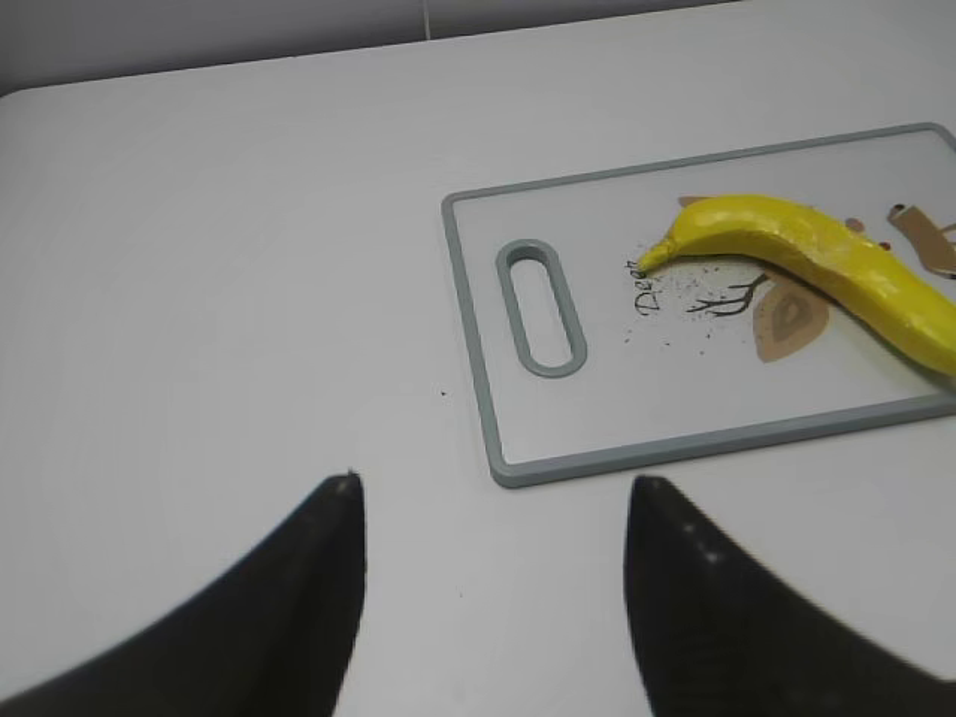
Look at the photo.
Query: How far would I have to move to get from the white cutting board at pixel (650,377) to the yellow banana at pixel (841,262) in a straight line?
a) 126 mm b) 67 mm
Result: a
